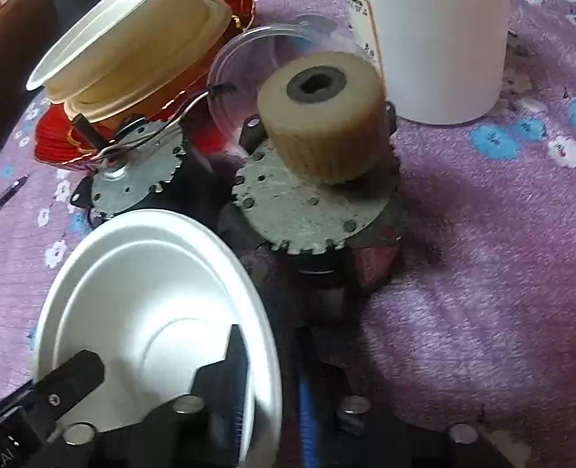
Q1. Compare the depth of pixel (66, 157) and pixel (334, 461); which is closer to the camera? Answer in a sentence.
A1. Comparing how far pixel (66, 157) and pixel (334, 461) are from the camera, the nearer is pixel (334, 461).

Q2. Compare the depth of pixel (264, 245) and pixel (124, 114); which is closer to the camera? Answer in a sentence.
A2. Comparing how far pixel (264, 245) and pixel (124, 114) are from the camera, the nearer is pixel (264, 245).

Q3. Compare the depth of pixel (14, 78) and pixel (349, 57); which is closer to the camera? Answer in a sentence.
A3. Comparing how far pixel (14, 78) and pixel (349, 57) are from the camera, the nearer is pixel (349, 57).

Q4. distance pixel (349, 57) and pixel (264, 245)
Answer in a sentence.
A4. Pixel (349, 57) and pixel (264, 245) are 0.061 meters apart.

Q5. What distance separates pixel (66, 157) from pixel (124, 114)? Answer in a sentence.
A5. The segment joining pixel (66, 157) and pixel (124, 114) has a length of 0.063 meters.

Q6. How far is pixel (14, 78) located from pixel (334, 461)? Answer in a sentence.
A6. Pixel (14, 78) and pixel (334, 461) are 1.529 meters apart.

